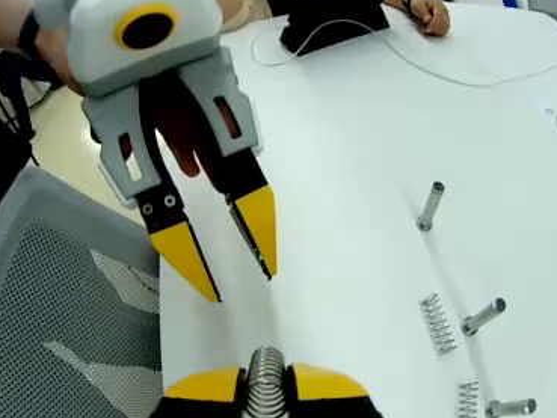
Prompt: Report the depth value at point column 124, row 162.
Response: Around 144 mm.

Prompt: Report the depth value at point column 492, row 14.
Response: Around 588 mm.

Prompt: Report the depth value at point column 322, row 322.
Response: Around 246 mm.

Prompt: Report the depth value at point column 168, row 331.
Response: Around 257 mm.

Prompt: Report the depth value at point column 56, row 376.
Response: Around 189 mm.

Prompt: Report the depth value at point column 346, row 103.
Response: Around 406 mm.

